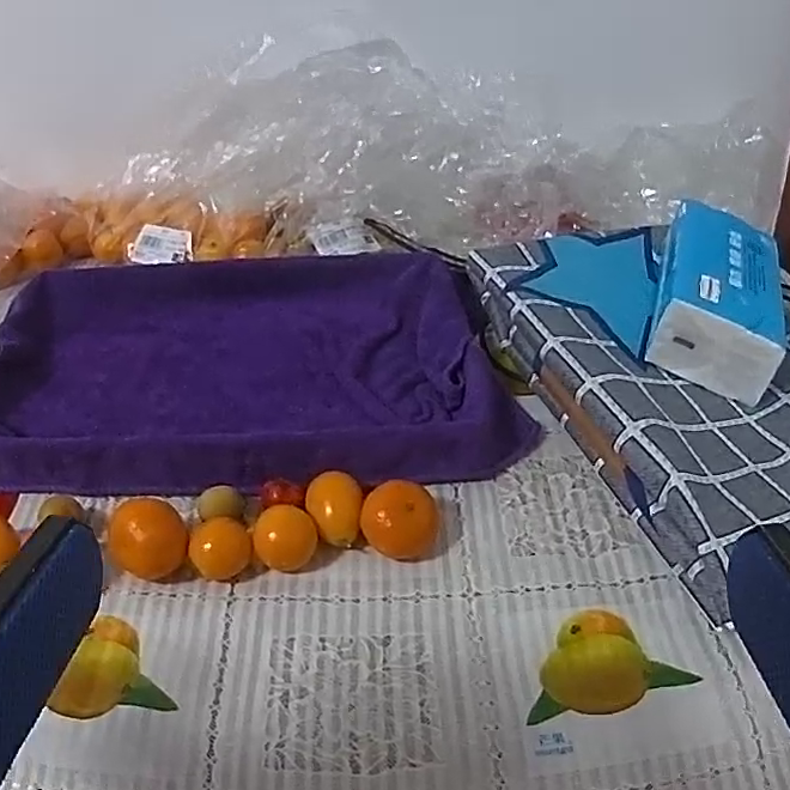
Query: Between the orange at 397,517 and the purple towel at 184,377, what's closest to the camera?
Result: The orange
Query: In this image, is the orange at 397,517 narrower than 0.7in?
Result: No
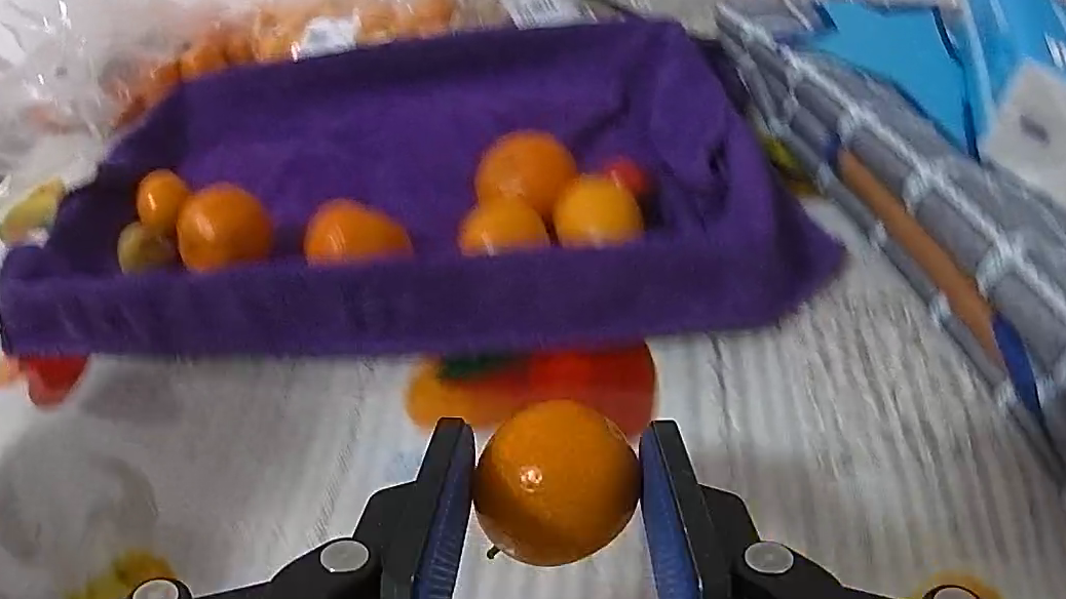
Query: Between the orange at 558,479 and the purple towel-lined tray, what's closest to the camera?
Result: The orange
